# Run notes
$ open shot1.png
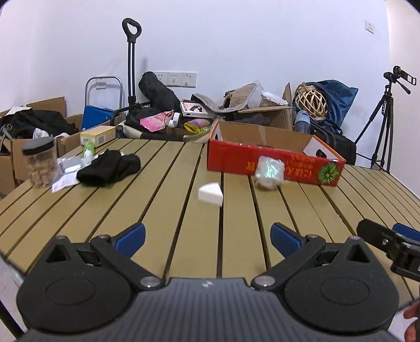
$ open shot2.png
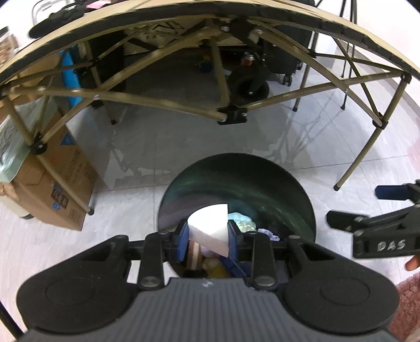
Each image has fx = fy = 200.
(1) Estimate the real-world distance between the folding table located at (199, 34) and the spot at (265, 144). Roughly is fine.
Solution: Roughly 55cm.
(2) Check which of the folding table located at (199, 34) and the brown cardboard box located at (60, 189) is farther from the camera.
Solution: The brown cardboard box, I'd say.
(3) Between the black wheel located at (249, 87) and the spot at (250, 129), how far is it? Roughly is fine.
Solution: They're about 18cm apart.
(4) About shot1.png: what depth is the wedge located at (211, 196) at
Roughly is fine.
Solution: Roughly 33cm from the viewpoint.
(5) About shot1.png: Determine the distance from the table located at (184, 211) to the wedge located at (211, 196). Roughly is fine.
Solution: Roughly 5cm.
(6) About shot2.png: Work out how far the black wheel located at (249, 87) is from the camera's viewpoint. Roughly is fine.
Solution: That's 73cm.
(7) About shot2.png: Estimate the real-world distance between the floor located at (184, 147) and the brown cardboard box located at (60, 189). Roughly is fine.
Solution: Approximately 43cm.
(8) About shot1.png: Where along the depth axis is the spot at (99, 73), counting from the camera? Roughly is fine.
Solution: About 103cm.
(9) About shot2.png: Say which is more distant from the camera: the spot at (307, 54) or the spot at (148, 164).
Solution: I think the spot at (148, 164).
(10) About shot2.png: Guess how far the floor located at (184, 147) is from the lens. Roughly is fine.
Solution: Looks like 69cm.
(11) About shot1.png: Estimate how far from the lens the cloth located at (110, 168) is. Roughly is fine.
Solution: I'd estimate 35cm.
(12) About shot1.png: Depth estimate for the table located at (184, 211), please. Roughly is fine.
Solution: About 32cm from the camera.
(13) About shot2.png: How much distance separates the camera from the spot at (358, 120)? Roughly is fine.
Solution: Depth: 82cm.
